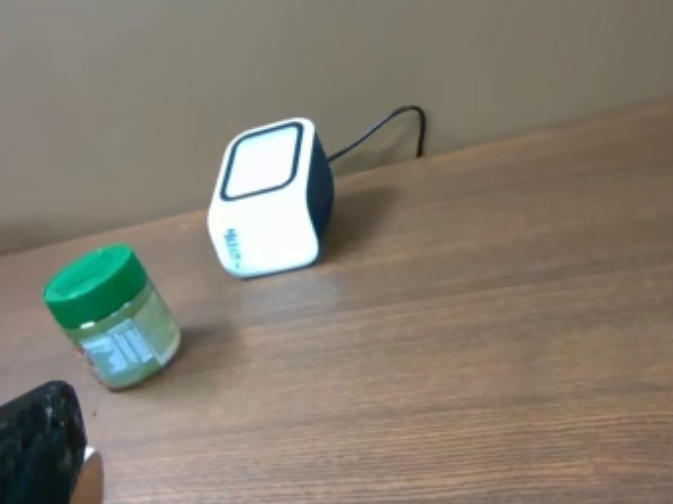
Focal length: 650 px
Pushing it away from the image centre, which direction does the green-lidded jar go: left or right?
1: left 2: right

1

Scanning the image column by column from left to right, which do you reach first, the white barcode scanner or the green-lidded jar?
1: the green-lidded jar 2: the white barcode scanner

1

